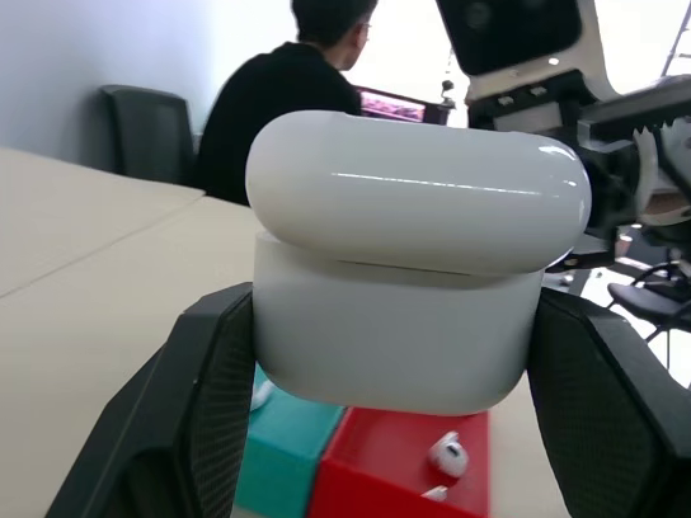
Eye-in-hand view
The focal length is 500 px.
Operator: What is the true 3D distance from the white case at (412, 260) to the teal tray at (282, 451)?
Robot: 6.6 in.
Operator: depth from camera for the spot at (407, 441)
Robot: 11.8 in.
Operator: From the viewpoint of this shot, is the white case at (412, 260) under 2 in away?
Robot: Nope.
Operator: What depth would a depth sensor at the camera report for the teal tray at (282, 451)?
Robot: 8.6 in.
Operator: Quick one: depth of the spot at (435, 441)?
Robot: 11.9 in.
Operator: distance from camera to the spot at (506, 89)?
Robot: 6.7 in.
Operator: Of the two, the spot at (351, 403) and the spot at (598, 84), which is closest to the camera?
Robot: The spot at (351, 403).
